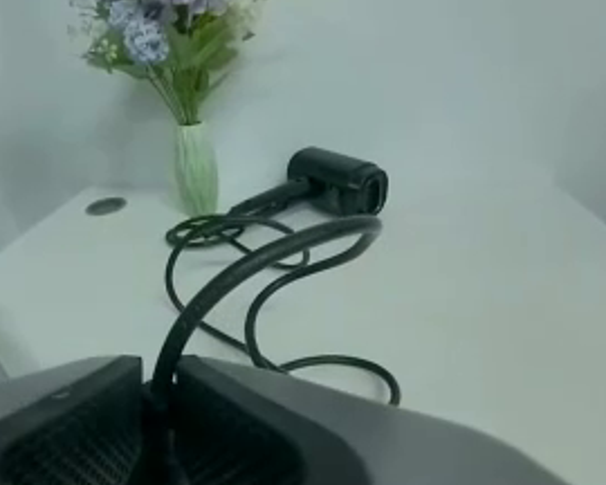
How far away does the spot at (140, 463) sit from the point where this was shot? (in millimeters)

Roughly 101 millimeters.

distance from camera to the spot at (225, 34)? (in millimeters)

The camera is 319 millimeters from the spot at (225, 34).

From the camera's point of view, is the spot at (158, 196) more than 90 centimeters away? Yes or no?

no

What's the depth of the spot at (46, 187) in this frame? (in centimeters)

Estimated at 53.7 centimeters.

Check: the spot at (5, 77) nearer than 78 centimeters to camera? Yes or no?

yes

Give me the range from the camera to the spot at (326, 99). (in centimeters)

Roughly 47.4 centimeters.

